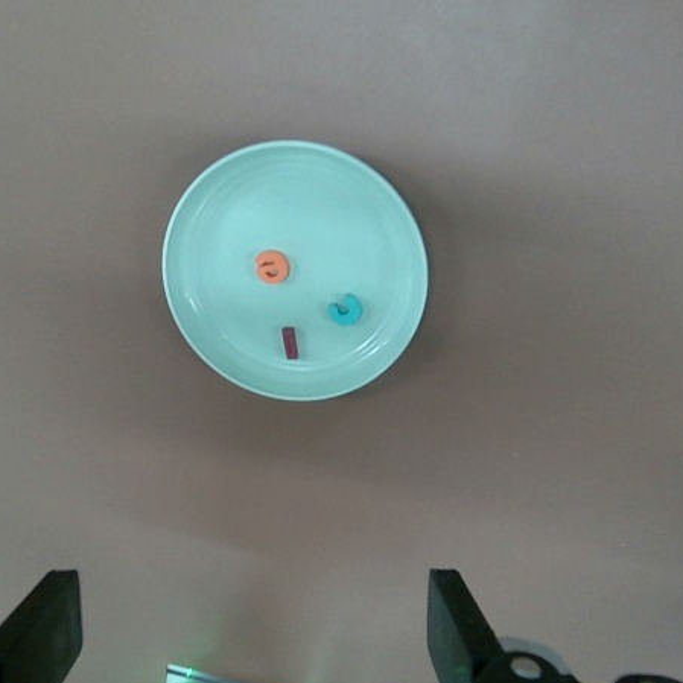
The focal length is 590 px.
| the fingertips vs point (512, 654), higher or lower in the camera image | higher |
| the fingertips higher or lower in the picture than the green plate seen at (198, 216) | lower |
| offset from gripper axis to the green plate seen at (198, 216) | left 6.1 centimeters / up 14.4 centimeters |
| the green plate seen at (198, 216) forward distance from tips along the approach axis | 29.0 centimeters |
